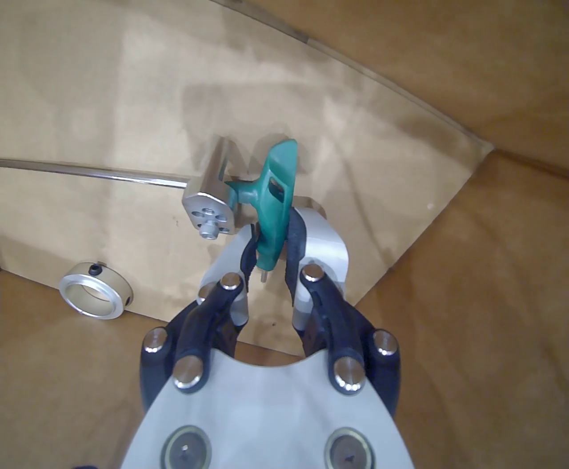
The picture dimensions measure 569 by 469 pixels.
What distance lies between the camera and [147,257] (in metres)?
0.146

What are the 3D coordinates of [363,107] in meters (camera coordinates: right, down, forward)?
(0.042, -0.056, 0.098)

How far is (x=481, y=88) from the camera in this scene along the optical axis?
0.065 metres

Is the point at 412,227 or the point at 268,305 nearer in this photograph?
the point at 412,227

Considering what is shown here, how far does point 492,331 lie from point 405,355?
0.164 feet

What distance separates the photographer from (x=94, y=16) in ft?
0.263

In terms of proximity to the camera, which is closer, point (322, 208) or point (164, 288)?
point (322, 208)

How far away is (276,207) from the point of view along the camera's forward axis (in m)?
0.107

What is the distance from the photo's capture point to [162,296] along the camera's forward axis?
165 millimetres

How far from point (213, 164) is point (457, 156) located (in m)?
0.129

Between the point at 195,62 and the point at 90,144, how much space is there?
7.1 centimetres

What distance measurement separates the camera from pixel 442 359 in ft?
0.315

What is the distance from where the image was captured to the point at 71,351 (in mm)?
137

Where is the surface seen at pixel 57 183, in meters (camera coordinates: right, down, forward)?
(-0.129, -0.025, 0.120)

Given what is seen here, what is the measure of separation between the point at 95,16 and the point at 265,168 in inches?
3.86

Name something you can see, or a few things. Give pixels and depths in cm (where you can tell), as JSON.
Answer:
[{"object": "small metal block", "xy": [208, 208], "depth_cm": 9.8}, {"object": "thin rod", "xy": [88, 175], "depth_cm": 11.7}, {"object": "silver collar ring", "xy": [95, 292]}]

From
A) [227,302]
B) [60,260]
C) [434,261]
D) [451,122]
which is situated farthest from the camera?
[60,260]

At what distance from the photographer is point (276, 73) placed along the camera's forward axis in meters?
0.092
